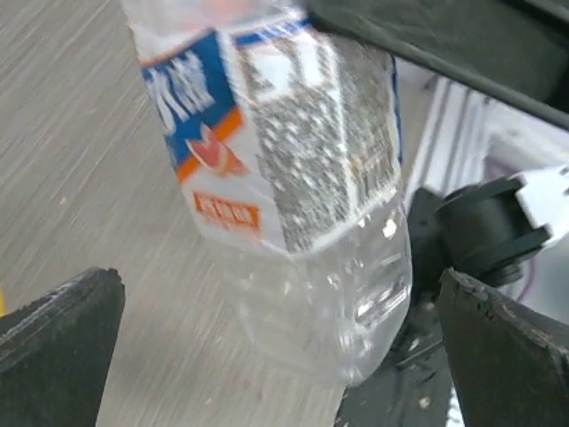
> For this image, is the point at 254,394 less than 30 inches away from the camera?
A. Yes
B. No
A. Yes
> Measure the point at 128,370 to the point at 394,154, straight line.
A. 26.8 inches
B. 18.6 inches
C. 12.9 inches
C. 12.9 inches
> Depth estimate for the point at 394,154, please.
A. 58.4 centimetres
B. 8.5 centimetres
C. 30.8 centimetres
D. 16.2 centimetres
D. 16.2 centimetres
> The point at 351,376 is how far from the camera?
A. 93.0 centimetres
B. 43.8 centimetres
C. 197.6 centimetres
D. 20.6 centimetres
D. 20.6 centimetres
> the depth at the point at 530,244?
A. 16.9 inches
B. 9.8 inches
A. 16.9 inches
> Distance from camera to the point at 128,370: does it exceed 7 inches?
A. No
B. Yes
B. Yes
